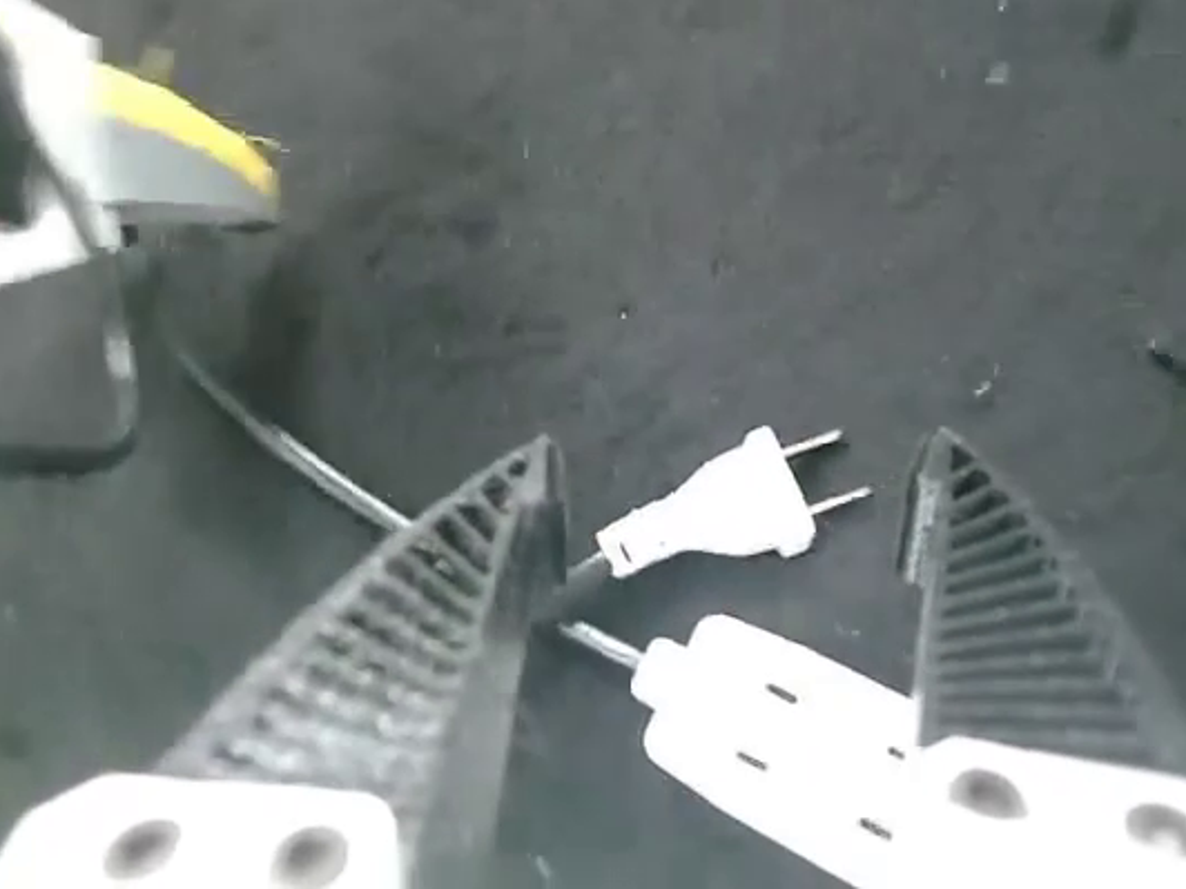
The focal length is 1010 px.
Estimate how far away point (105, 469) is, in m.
0.227
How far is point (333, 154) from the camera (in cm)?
25.5
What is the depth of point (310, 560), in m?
0.211
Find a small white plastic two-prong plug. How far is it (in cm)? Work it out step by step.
Pixel: (741, 509)
Edge pixels: (703, 466), (759, 552)
Size in pixels = √((759 − 703)² + (552 − 466)²) = 103 px
Actual size ≈ 2.0 cm
Depth = focal length × actual size ÷ size in pixels = 1010 × 2.0 ÷ 103 = 19.6 cm
